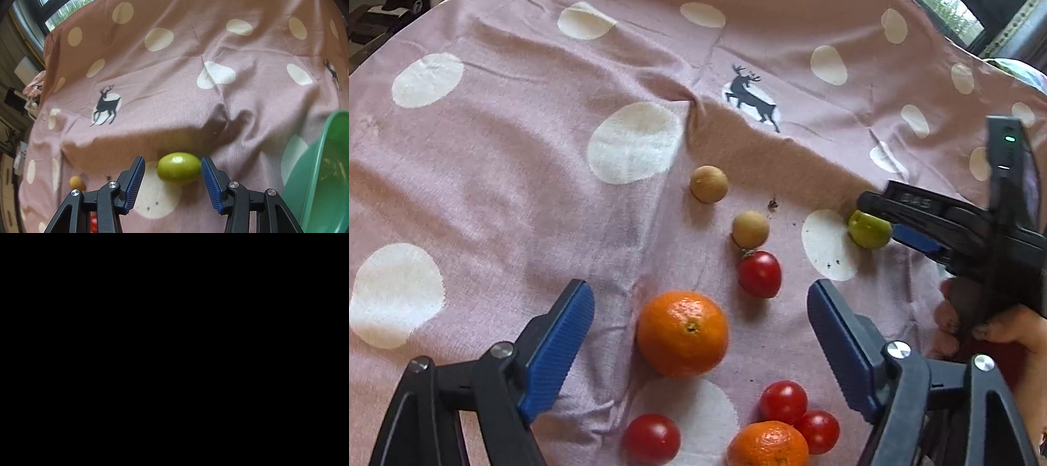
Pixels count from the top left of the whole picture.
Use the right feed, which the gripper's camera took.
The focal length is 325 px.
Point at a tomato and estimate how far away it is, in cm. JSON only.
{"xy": [759, 275], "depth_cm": 19.3}
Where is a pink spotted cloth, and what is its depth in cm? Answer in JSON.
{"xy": [493, 169], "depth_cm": 17.4}
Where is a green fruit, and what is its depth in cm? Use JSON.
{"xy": [863, 232], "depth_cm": 26.1}
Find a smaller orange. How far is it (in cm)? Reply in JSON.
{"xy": [768, 456], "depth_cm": 11.5}
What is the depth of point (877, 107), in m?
0.434
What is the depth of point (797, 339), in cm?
19.8
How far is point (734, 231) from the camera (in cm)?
21.5
